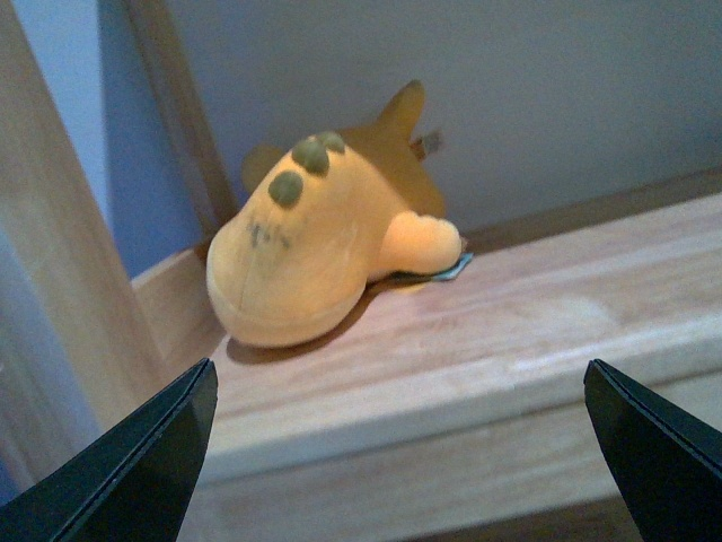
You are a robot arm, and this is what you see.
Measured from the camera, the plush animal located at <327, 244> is 26.6cm away.
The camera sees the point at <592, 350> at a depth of 20.4cm.
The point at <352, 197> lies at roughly 28.0cm from the camera.
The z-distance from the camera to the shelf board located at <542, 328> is 23.6cm.
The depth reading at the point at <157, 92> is 41.1cm.
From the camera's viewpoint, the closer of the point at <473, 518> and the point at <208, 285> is the point at <473, 518>.
